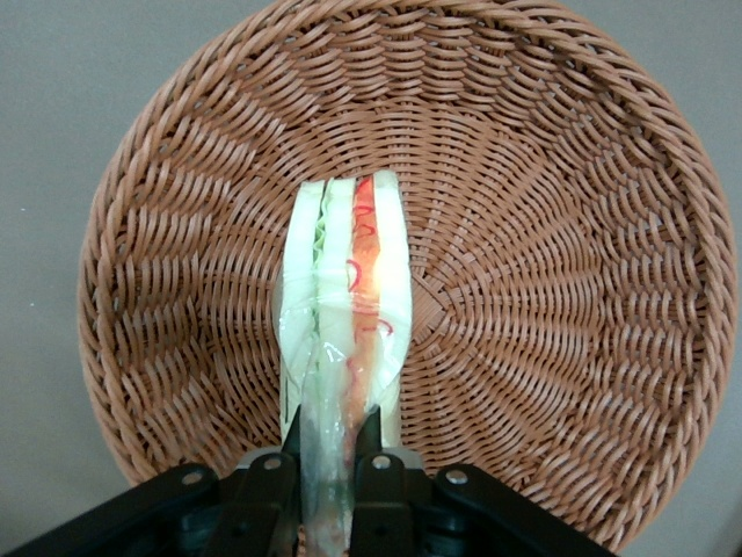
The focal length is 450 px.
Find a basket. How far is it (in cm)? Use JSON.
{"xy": [555, 233], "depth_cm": 23.8}
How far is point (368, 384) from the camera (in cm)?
14.3
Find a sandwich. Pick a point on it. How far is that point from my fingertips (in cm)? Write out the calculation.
Where the fingertips would meet: pixel (340, 428), depth ≈ 16.3 cm
Sandwich: pixel (348, 301), depth ≈ 15.3 cm
Forward = object depth − fingertip depth = 15.3 − 16.3 = -1.0 cm
Right of the fingertips ≈ 0.3 cm
Down from the fingertips ≈ -4.7 cm
Straight-line distance = √(forward² + right² + down²) = √((-1.0)² + 0.3² + (-4.7)²) = 4.8 cm
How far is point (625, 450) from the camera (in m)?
0.22
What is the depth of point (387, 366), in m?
0.15
